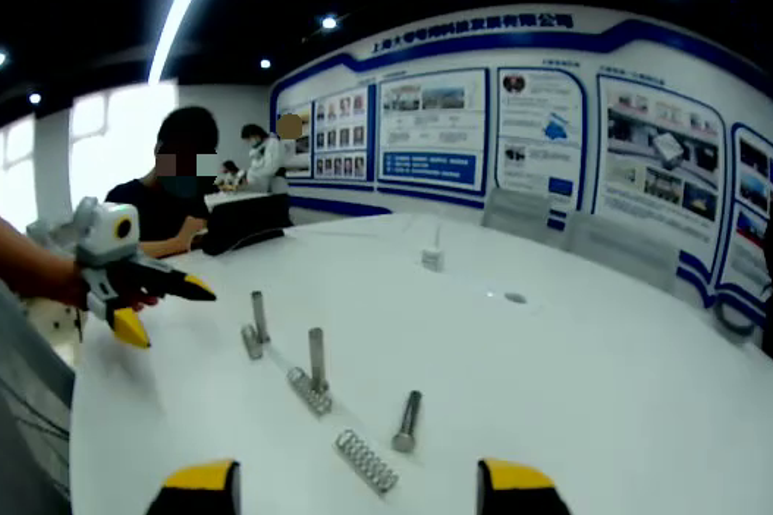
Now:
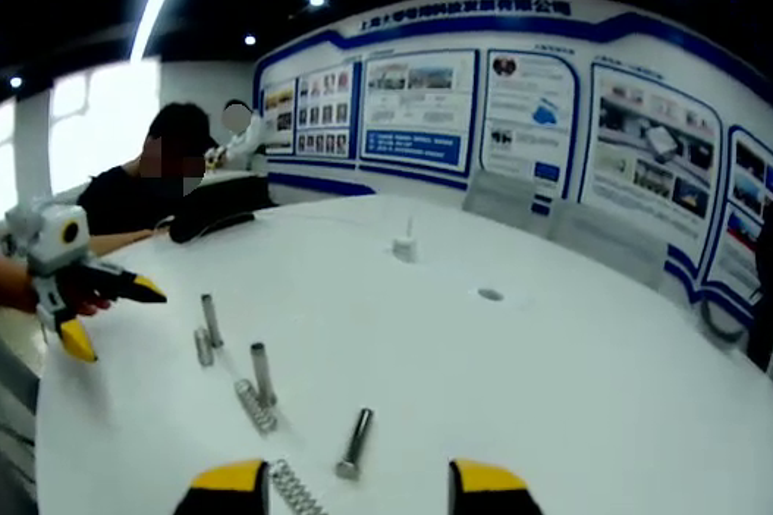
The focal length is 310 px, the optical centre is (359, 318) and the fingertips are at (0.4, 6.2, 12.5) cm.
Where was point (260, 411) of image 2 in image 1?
[314, 395]
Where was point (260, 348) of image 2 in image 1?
[317, 335]
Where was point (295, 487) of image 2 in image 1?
[366, 454]
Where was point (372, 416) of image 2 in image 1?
[420, 398]
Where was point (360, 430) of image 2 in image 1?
[412, 408]
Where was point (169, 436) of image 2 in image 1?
[222, 420]
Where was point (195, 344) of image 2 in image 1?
[243, 340]
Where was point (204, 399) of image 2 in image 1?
[254, 389]
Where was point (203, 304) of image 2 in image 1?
[253, 301]
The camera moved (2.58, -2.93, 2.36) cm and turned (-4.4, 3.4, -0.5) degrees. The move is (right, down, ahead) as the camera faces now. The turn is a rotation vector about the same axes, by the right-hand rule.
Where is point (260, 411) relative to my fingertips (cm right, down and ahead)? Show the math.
In image 1: (314, 395)
Lens distortion: too large to triangulate
Depth ≈ 22.7 cm
Right of the camera ≈ -7.8 cm
Down from the camera ≈ 7.3 cm
Offset = (right, down, depth) - fingertips = (-7.8, 7.3, 22.7) - (0.4, 6.2, 12.5) = (-8.2, 1.1, 10.2) cm
Would closing now pinch that exact spot? no
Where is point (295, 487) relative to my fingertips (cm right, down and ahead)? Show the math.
In image 1: (366, 454)
Lens distortion: too large to triangulate
Depth ≈ 18.0 cm
Right of the camera ≈ -4.3 cm
Down from the camera ≈ 11.2 cm
Offset = (right, down, depth) - fingertips = (-4.3, 11.2, 18.0) - (0.4, 6.2, 12.5) = (-4.7, 5.0, 5.5) cm
Would closing now pinch that exact spot? no
